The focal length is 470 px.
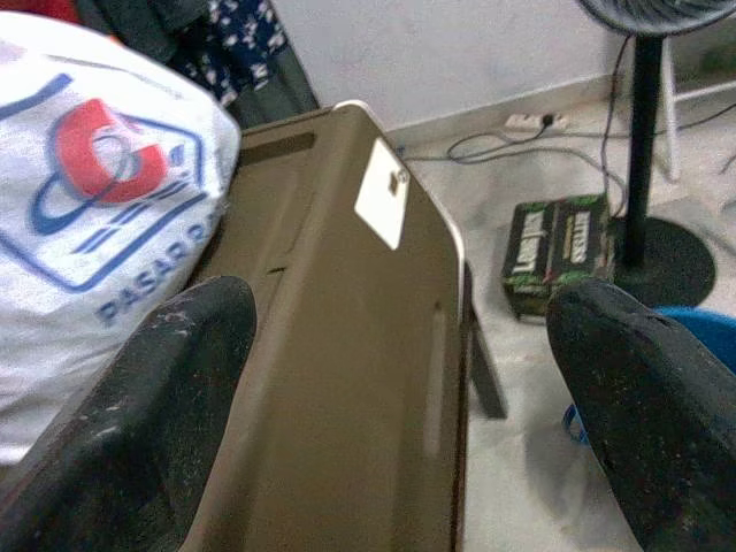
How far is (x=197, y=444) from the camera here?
0.238 ft

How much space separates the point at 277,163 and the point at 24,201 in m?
0.192

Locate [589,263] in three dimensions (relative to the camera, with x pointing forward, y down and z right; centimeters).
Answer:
(85.3, -2.6, 39.9)

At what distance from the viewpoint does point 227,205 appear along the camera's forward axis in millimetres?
386

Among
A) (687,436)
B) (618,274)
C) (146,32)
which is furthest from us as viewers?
(618,274)

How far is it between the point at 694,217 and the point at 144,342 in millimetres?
1202

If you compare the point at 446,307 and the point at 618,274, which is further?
the point at 618,274

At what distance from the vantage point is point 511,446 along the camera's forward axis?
842 millimetres

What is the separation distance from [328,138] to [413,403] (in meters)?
0.212

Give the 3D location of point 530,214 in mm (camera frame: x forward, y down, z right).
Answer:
(983, -134, 336)

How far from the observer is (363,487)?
10.20 inches

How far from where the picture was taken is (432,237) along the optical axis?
0.434 meters

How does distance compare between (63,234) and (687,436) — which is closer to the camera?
(687,436)

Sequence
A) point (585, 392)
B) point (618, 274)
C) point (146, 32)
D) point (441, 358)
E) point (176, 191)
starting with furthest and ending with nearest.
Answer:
1. point (618, 274)
2. point (146, 32)
3. point (441, 358)
4. point (176, 191)
5. point (585, 392)

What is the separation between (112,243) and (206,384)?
0.245 metres

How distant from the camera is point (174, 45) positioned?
83.9 cm

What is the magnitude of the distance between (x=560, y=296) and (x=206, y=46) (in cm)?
97.5

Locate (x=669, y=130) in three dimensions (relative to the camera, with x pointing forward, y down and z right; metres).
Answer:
(1.045, -0.333, 0.673)

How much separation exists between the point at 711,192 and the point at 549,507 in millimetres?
782

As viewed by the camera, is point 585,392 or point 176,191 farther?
point 176,191

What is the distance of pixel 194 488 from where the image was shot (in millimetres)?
74

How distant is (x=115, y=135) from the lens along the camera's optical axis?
265 millimetres

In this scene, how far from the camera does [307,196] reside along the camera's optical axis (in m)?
0.327
